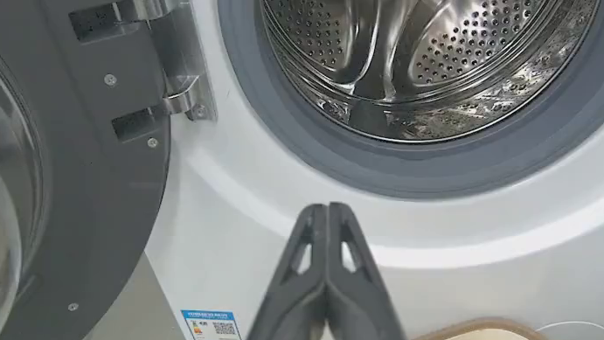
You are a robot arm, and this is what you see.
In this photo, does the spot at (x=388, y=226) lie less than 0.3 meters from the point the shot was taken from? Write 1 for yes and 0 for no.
0
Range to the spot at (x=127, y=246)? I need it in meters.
roughly 0.369 meters
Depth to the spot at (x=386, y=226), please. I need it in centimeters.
roughly 44.4 centimeters
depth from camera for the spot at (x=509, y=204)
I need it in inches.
roughly 16.0 inches
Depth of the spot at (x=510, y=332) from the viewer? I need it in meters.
roughly 0.464 meters
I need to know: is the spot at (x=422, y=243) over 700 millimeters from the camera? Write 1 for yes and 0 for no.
0
